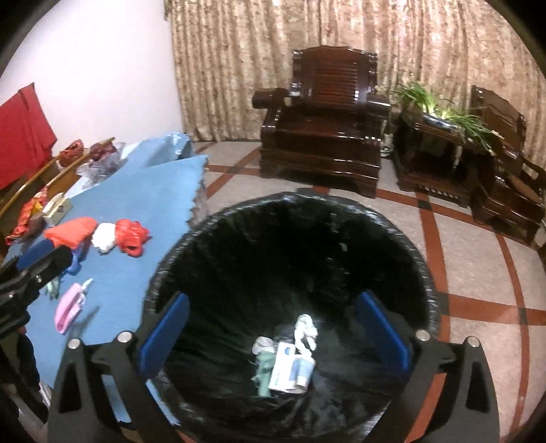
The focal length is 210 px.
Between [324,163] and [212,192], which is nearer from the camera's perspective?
[324,163]

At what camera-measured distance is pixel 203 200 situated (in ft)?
1.647

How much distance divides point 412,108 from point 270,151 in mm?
1187

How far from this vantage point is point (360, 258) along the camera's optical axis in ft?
0.977

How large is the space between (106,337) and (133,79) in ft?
8.250

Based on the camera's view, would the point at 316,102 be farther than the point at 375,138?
Yes

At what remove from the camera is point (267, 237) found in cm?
34.5

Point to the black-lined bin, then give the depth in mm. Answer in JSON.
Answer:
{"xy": [341, 208], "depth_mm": 296}

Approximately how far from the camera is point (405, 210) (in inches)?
43.35

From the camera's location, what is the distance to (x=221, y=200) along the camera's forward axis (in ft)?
4.371

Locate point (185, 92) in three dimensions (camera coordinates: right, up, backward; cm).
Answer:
(-111.5, 177.9, -205.8)

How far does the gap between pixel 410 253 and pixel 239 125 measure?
2.386m

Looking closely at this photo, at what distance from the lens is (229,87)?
1875 mm

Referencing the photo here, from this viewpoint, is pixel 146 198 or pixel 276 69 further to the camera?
pixel 276 69

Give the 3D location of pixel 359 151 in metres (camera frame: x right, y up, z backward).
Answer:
(0.506, 0.472, -1.092)

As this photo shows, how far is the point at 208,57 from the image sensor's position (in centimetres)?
165.2

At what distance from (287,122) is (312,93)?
1.468 ft

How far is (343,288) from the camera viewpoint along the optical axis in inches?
13.39
